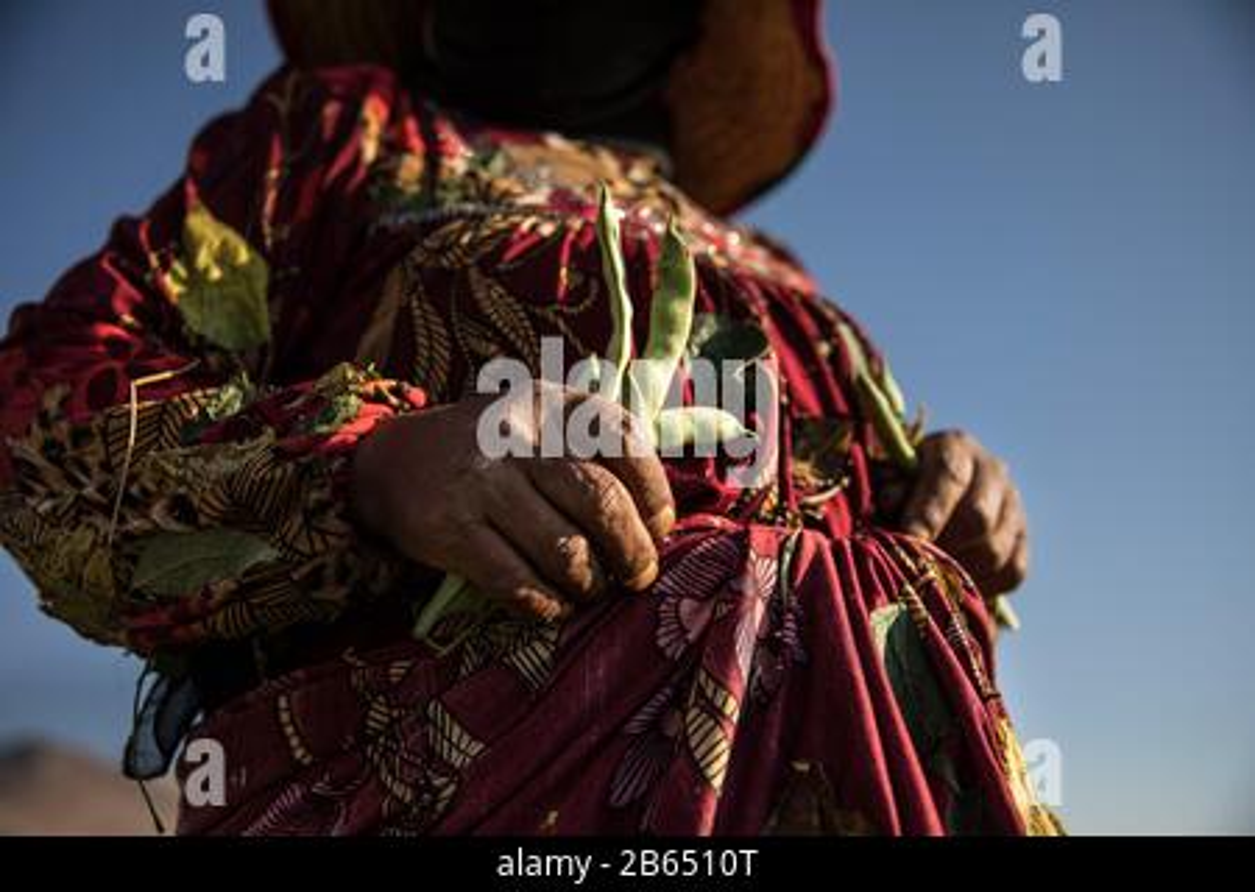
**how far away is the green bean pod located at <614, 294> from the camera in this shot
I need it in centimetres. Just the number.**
71.3

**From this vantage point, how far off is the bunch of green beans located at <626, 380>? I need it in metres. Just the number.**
0.716

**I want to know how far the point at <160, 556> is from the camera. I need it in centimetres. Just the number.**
71.4

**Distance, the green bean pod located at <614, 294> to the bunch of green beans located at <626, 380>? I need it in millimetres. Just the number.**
29

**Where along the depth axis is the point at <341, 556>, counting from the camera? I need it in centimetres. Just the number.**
70.2

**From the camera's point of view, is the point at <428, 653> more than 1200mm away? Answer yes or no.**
No.

